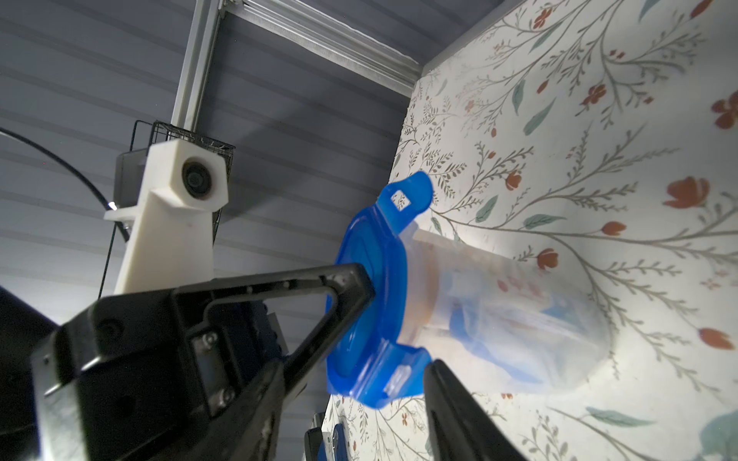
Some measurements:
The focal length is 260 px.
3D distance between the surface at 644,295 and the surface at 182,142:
0.249 m
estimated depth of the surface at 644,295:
0.136 m
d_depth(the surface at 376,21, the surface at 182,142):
0.311 m
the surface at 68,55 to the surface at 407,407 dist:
0.684 m
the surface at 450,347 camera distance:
0.110 m
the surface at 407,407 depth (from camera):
0.296 m
